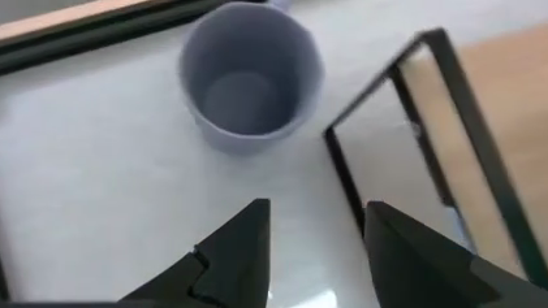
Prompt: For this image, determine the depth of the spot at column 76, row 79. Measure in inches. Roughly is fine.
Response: 14 in

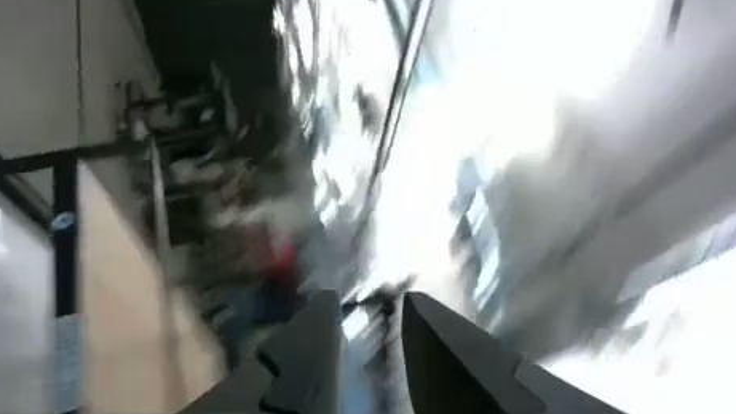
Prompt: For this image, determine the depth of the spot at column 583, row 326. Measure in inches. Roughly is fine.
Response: 105 in

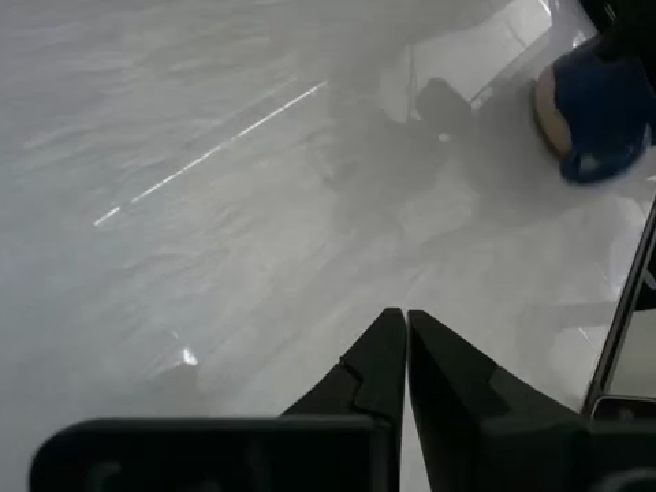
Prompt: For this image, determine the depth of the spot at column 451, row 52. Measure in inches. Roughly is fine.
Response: 14 in

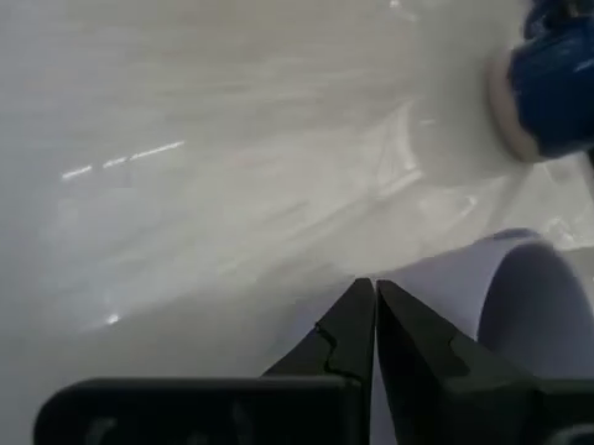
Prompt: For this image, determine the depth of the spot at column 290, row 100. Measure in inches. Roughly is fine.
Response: 8 in

